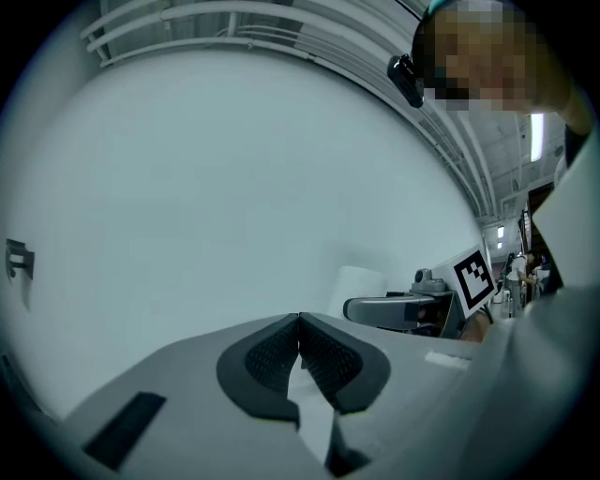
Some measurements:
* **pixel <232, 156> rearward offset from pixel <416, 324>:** 19.2 cm
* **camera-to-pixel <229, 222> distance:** 26.9 cm
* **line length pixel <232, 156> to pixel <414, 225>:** 72.7 cm
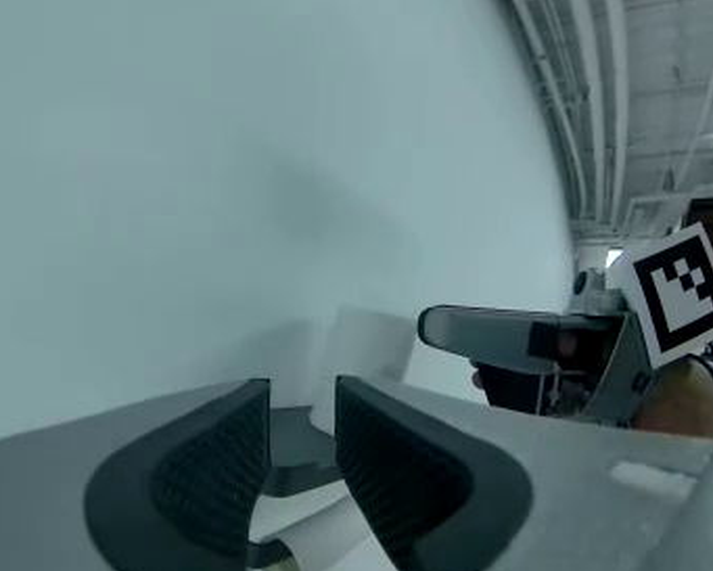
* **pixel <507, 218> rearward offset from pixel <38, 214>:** 76.2 cm
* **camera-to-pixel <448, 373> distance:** 57.8 cm
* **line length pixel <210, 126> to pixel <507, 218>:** 88.4 cm
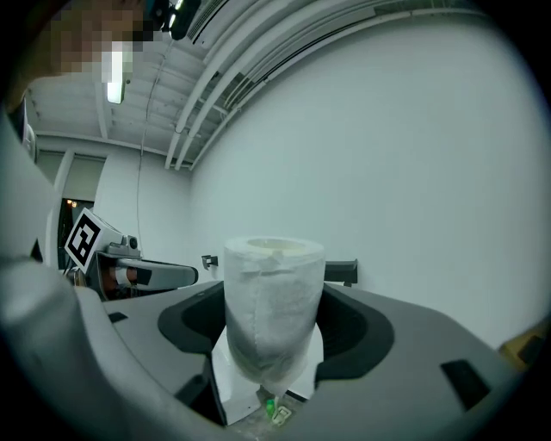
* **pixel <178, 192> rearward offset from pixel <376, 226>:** 165.6 cm
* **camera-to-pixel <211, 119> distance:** 163.2 cm
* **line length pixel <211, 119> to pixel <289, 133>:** 175.0 cm
